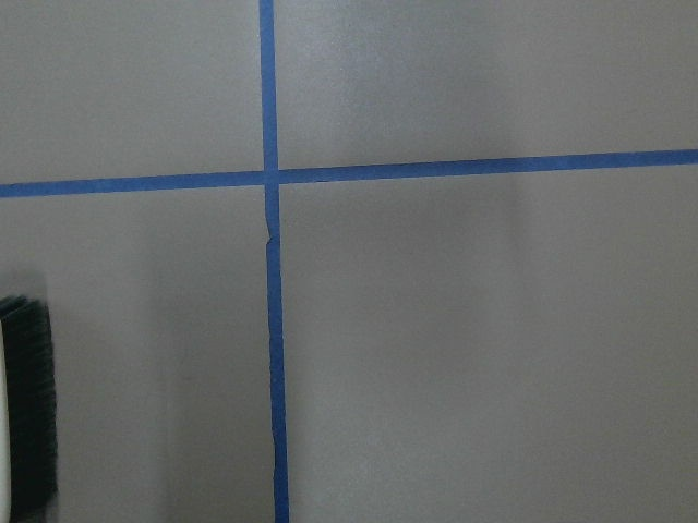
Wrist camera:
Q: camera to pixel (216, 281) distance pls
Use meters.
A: ~0.351 meters
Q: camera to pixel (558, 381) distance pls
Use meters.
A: ~0.337 meters
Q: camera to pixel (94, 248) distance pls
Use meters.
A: ~0.356 meters
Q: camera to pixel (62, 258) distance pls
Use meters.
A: ~0.357 meters
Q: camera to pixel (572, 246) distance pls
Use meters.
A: ~0.339 meters
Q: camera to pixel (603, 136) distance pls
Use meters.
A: ~0.340 meters
